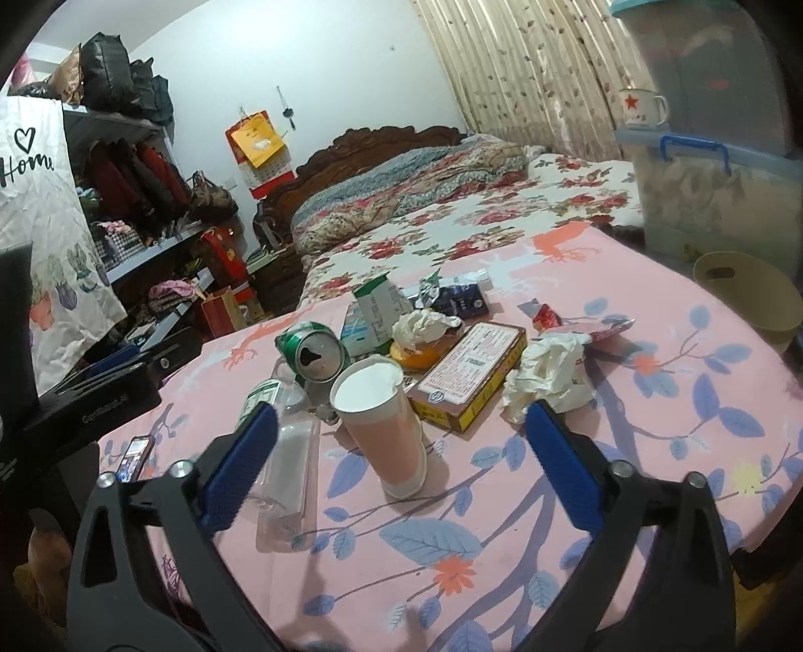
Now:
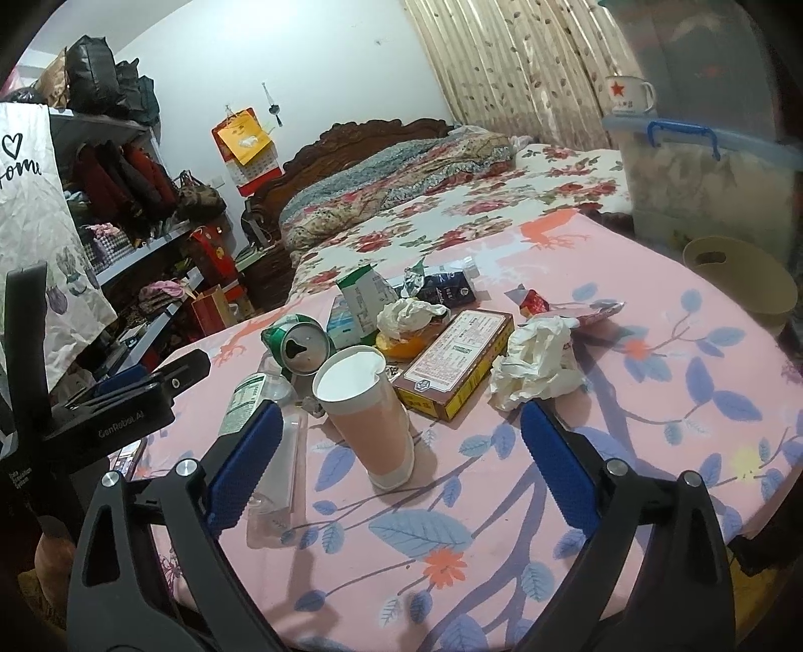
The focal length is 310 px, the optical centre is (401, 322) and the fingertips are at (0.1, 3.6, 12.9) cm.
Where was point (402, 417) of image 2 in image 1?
[416, 427]
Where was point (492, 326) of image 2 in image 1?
[505, 340]
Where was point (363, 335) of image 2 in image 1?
[377, 344]
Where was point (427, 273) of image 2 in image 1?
[442, 284]
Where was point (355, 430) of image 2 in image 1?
[369, 439]
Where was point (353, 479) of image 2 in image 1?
[365, 487]
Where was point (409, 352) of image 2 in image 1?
[423, 363]
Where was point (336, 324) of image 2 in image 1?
[350, 332]
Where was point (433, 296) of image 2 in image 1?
[447, 307]
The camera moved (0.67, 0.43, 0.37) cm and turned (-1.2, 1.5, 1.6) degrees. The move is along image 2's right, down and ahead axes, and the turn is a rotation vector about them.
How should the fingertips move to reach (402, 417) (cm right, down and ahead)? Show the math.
In image 1: (416, 427)
Lens distortion: small
With the camera's turn undone = (416, 427) rotated by (1.2, -1.5, -1.6) degrees = (411, 419)
Disparity in x = 411 − 402 = 9 px, too small to triangulate
Depth ≈ 20.3 cm
Right of the camera ≈ 0.1 cm
Down from the camera ≈ 6.4 cm
From the fingertips = (right, down, depth) − fingertips = (0.1, 6.4, 20.3) − (0.1, 3.6, 12.9) = (0.0, 2.8, 7.4) cm
Is that point where the fingertips would close? no
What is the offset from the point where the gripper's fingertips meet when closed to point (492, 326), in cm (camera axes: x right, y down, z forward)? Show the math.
In image 1: (505, 340)
Lens distortion: small
With the camera's turn undone = (505, 340) rotated by (1.2, -1.5, -1.6) degrees = (496, 331)
Disparity in y = 331 − 326 = 5 px, too small to triangulate
Depth ≈ 28.1 cm
Right of the camera ≈ 8.5 cm
Down from the camera ≈ 0.4 cm
From the fingertips = (right, down, depth) − fingertips = (8.5, 0.4, 28.1) − (0.1, 3.6, 12.9) = (8.4, -3.2, 15.2) cm
Is that point where the fingertips would close? no
